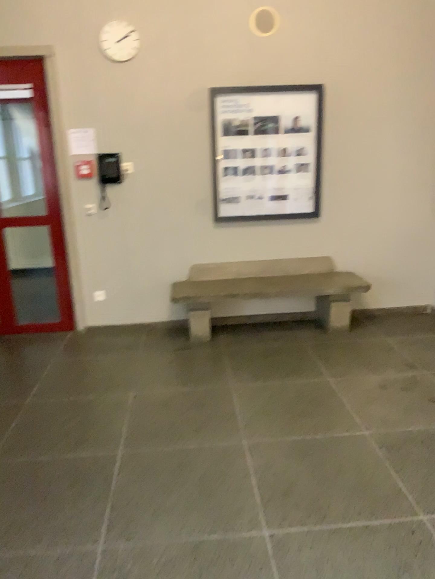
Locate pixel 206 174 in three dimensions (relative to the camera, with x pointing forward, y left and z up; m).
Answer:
(4.27, 0.09, 0.96)

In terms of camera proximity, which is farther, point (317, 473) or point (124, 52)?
point (124, 52)

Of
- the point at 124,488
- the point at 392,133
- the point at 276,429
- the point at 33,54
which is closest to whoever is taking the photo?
the point at 124,488

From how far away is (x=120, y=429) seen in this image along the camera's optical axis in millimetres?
2869

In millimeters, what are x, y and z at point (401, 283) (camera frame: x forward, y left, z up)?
(4652, -1776, 4)

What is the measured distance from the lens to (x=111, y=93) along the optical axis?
4.03 meters

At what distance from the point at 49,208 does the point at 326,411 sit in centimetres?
290

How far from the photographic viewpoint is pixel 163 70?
4023 mm

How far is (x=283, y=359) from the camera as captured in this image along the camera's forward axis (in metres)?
3.80

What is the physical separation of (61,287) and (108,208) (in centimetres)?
85

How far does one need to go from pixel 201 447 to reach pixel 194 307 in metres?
1.67

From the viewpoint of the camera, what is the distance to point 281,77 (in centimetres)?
411

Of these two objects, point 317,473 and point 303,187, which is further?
point 303,187

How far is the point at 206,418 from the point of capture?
2.96 meters

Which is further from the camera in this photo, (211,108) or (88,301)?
(88,301)

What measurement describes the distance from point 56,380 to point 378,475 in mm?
2328

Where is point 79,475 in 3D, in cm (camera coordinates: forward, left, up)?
(247, 70, -98)

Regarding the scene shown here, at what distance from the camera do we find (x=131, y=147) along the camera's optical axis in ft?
13.7

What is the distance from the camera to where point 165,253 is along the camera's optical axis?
14.5 ft

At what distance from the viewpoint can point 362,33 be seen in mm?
4082

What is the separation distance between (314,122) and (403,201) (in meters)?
1.11

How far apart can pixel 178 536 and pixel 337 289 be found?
2658 mm

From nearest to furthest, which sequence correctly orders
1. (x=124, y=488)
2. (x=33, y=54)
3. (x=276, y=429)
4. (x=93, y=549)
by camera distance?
(x=93, y=549) → (x=124, y=488) → (x=276, y=429) → (x=33, y=54)
